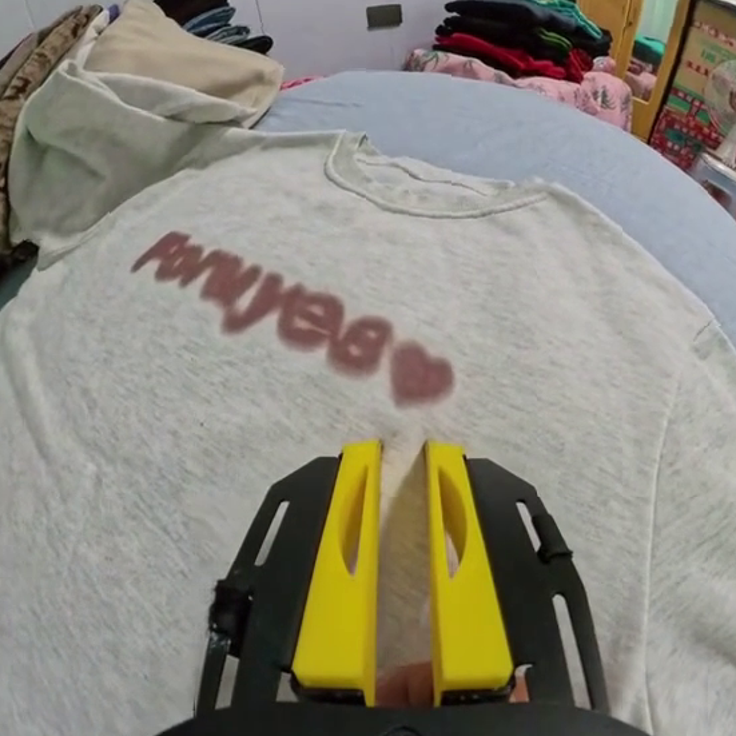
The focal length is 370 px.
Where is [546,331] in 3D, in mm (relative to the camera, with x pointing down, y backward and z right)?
(-29, -241, 122)

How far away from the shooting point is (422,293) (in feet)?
0.91

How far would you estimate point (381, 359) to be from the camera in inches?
9.56

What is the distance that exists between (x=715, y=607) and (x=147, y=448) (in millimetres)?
361

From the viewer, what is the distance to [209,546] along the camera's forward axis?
181 mm

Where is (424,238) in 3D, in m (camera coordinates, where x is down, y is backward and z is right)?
(-0.114, -0.320, 0.046)

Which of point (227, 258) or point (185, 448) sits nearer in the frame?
point (185, 448)

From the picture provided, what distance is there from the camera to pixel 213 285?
315mm

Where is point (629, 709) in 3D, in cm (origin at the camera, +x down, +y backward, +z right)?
(14.6, -8.9, 11.7)

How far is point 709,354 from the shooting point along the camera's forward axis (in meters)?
0.22

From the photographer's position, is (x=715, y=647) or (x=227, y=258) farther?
(x=227, y=258)

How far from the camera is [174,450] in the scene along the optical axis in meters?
0.22

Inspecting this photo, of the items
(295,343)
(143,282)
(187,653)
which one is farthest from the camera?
(143,282)

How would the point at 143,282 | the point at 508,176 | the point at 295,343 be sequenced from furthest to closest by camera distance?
the point at 508,176
the point at 143,282
the point at 295,343

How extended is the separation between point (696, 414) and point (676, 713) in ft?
0.61

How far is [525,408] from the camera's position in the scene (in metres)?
0.21

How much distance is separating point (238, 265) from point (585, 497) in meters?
0.32

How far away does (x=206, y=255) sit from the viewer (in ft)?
1.13

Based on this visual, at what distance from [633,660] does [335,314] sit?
280 millimetres

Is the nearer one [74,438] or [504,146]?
[74,438]

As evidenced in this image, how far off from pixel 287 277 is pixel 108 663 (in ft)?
0.99

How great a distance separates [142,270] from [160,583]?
0.997ft

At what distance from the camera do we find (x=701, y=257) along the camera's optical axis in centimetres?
31.3
